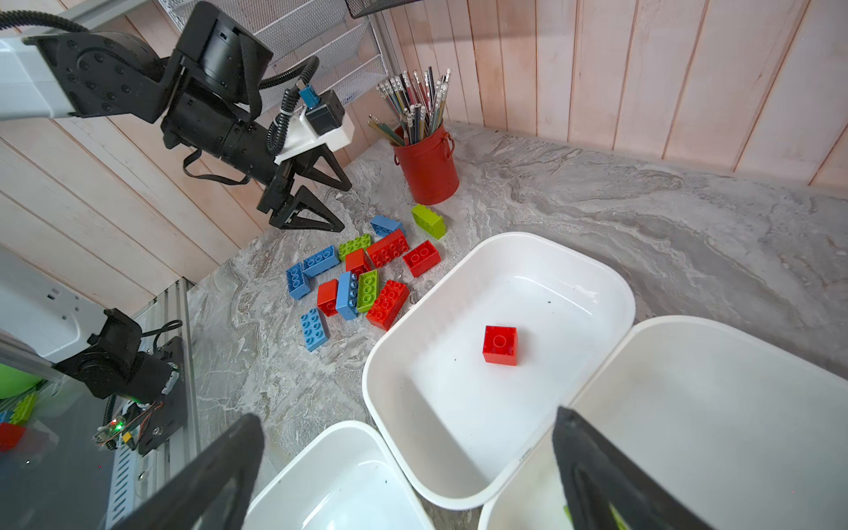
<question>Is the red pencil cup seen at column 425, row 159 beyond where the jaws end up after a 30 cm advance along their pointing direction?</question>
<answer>Yep.</answer>
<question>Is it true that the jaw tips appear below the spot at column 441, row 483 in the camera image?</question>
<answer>Nope.</answer>
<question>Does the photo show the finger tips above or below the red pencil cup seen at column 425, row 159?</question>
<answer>Below.</answer>
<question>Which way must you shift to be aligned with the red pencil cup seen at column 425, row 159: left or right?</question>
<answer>Right.</answer>
